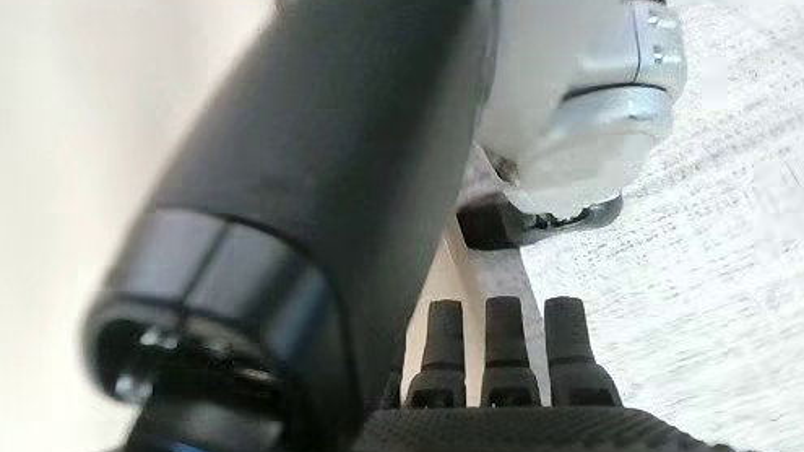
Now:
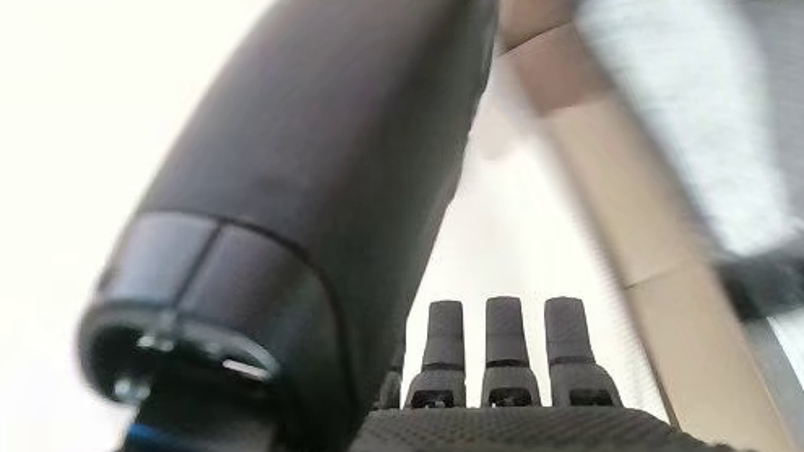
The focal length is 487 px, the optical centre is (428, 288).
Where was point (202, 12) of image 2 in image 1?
out of view
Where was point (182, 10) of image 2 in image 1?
out of view
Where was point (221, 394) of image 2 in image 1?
on the gripper
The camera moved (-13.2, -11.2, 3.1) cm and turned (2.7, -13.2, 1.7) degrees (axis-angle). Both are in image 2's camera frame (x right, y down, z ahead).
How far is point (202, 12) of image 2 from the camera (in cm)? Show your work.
Match in image 1: out of view, so can't triangulate
Estimated depth ≈ 43.2 cm
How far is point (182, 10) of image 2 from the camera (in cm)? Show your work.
Match in image 1: out of view, so can't triangulate
Estimated depth ≈ 43.6 cm
